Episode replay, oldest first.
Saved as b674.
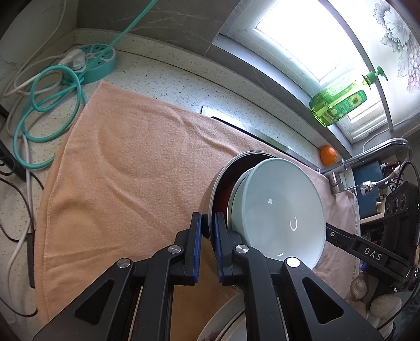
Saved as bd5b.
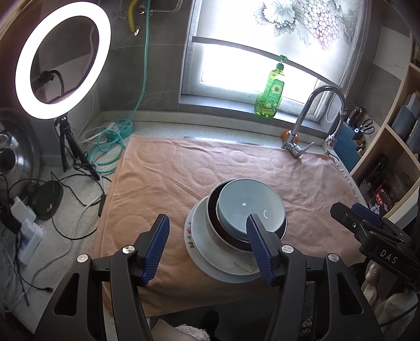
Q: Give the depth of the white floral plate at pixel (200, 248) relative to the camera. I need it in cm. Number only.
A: 25.3
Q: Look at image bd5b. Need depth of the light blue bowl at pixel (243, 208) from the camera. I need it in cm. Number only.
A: 26.9
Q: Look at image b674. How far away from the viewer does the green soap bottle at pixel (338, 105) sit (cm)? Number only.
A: 32.6
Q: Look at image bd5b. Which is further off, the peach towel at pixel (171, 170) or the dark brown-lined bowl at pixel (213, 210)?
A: peach towel
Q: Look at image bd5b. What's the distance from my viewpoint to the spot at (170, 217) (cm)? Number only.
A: 33.9
